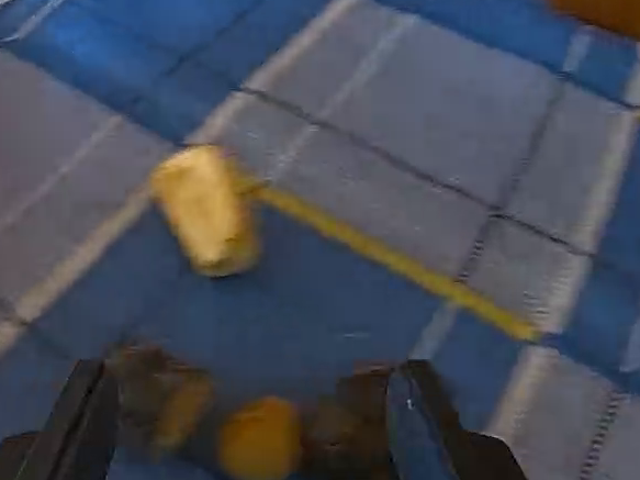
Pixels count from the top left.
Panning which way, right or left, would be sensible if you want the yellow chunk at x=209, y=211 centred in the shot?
left

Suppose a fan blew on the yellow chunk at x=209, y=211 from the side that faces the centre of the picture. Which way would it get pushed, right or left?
left

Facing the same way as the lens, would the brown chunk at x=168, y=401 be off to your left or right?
left

